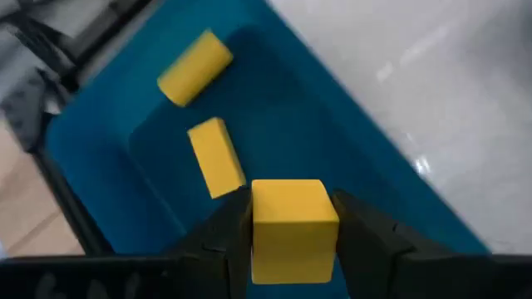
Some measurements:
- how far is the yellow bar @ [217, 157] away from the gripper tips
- About 14.0 cm.
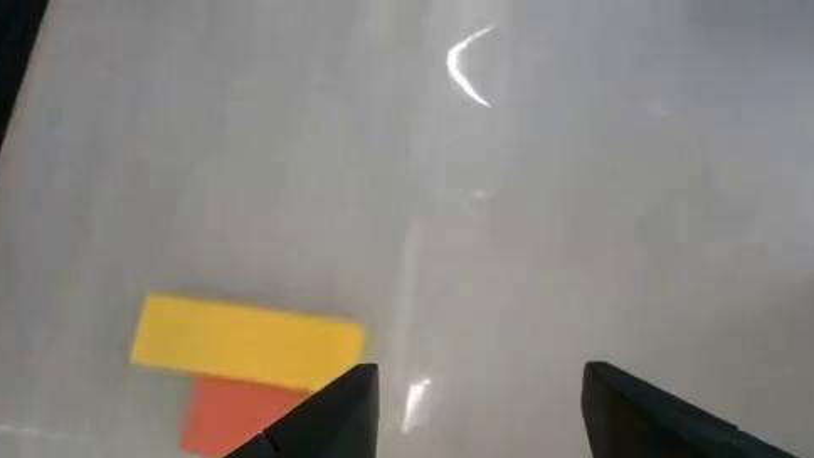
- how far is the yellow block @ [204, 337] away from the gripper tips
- About 14.6 cm.
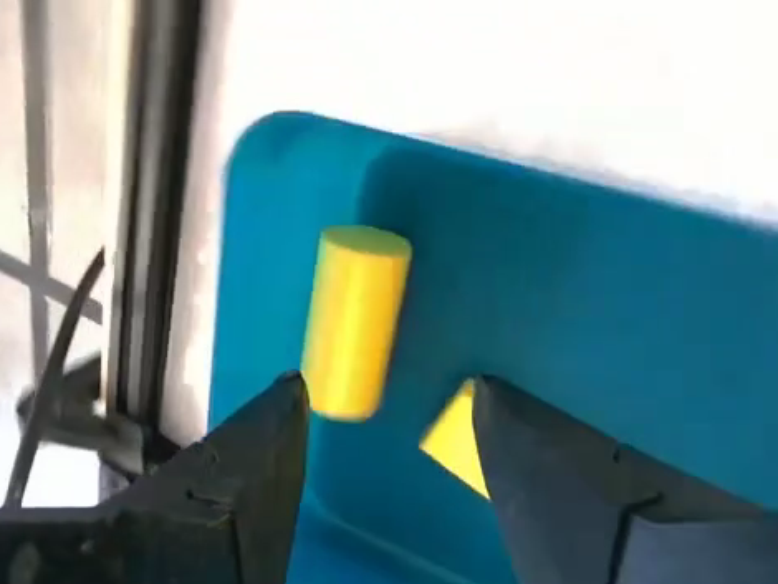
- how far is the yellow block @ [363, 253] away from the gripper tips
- About 7.1 cm.
